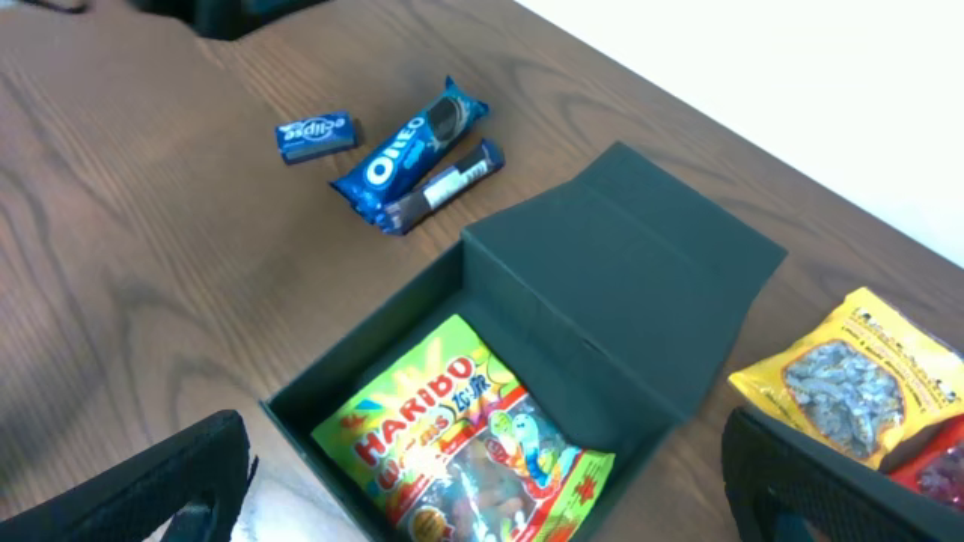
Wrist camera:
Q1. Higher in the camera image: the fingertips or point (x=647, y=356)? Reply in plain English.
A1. Point (x=647, y=356) is higher in the camera image.

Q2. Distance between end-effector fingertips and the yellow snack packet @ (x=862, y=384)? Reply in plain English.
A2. Straight-line range from the fingertips to the yellow snack packet @ (x=862, y=384): 0.404 m.

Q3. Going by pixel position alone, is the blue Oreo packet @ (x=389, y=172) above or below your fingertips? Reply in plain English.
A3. The blue Oreo packet @ (x=389, y=172) appears above the fingertips in the image.

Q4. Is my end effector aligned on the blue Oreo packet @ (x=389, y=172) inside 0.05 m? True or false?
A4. false

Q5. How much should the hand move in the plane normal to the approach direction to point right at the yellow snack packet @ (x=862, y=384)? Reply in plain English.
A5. The alignment correction needed for the yellow snack packet @ (x=862, y=384) in the end effector's frame is 0.291 m to the right and 0.162 m down.

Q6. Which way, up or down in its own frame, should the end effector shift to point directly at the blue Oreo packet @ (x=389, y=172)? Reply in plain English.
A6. In the tool frame, the vertical direction toward the blue Oreo packet @ (x=389, y=172) is down.

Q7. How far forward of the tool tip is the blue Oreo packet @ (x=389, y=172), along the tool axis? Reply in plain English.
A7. Along the tool axis, the blue Oreo packet @ (x=389, y=172) sits beyond the tool tip by 0.376 m.

